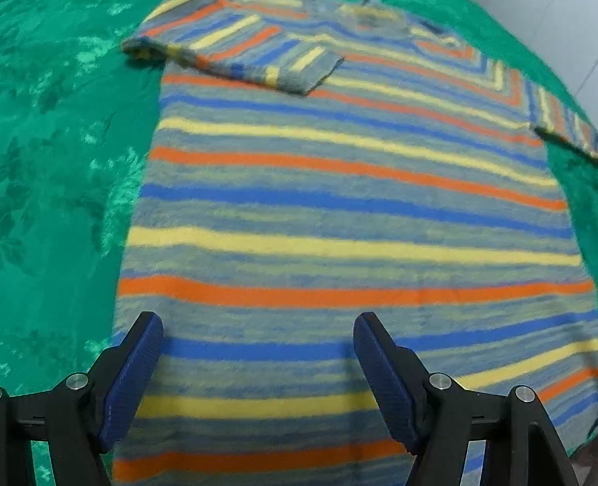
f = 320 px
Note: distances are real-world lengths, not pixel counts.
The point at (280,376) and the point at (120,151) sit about 6.3 inches from each other.
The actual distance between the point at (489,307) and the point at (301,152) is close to 6.0 inches.
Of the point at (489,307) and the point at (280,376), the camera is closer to the point at (280,376).
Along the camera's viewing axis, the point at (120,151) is 6.7 inches out.
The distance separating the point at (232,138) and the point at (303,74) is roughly 3.8 inches.
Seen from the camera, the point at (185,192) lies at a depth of 6.4 inches.
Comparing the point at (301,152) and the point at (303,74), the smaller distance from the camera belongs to the point at (301,152).
